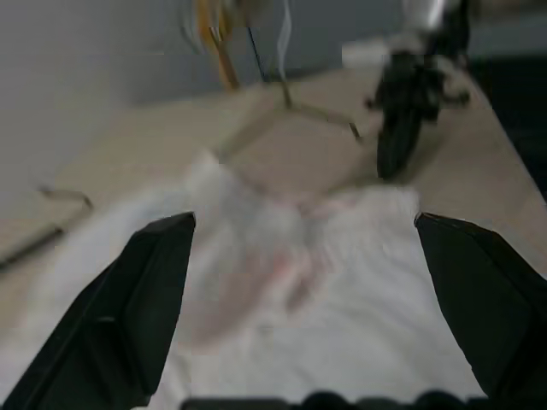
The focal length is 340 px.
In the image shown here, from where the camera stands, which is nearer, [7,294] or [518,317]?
[518,317]

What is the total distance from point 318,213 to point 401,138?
0.122 metres

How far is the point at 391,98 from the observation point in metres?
0.349

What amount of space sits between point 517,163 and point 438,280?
36.1 cm

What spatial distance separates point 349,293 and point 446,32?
0.261 m

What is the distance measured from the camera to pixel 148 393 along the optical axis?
0.072 m

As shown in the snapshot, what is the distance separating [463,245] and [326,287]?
0.232m

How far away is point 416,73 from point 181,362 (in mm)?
346

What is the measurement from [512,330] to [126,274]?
7.7 cm

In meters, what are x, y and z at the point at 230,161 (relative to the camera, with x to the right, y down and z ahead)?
(-0.072, -0.076, 0.559)

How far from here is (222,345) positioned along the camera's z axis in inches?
11.49

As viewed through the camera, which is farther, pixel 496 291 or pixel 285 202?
pixel 285 202

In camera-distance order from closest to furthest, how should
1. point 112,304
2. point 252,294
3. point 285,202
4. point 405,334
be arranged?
point 112,304 < point 405,334 < point 252,294 < point 285,202

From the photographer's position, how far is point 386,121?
0.375 meters

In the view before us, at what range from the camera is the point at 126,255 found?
7.2cm

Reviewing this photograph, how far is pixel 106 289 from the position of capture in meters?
0.064

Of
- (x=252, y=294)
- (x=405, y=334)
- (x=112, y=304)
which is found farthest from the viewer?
(x=252, y=294)

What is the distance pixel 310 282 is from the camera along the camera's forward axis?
31.4 cm

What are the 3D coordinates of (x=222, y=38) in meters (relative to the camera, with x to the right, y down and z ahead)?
(-0.094, -0.315, 0.619)

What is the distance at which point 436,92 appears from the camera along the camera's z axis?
0.336 meters

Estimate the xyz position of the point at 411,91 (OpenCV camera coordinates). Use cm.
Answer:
(13.9, -11.7, 33.6)

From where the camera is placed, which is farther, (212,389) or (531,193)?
(531,193)

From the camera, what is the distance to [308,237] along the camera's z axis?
36.3cm
